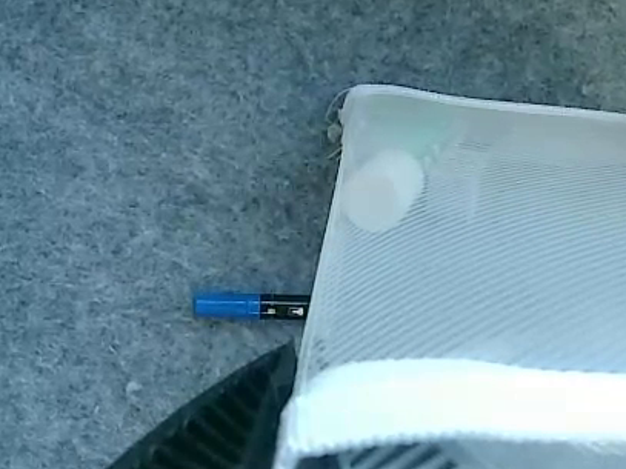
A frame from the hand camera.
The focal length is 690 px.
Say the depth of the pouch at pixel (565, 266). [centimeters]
24.1 centimeters
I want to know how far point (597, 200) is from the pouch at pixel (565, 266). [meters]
0.036 meters
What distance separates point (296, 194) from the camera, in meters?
0.275 meters
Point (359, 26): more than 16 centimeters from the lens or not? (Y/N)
Y
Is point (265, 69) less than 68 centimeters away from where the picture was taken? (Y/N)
Y
